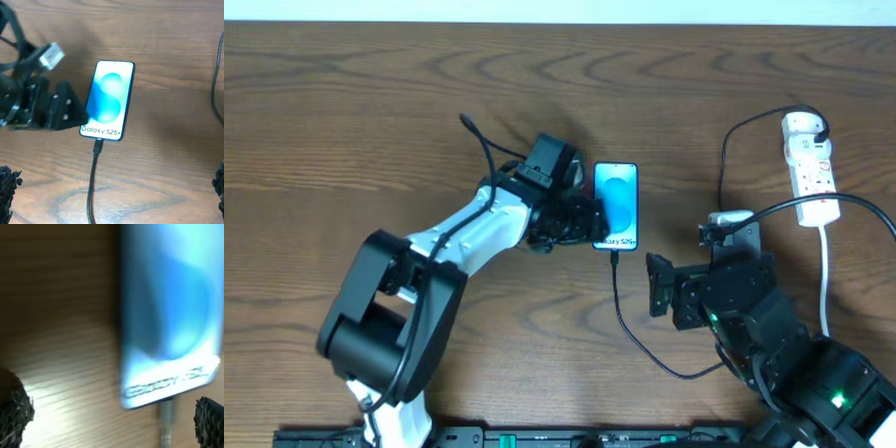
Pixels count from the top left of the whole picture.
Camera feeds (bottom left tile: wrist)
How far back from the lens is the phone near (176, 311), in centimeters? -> 11.0
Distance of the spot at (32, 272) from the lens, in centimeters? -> 7.9
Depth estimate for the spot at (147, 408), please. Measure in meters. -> 0.135
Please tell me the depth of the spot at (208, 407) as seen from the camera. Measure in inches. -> 3.5
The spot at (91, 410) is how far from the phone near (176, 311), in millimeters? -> 72
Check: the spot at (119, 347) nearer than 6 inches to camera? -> yes
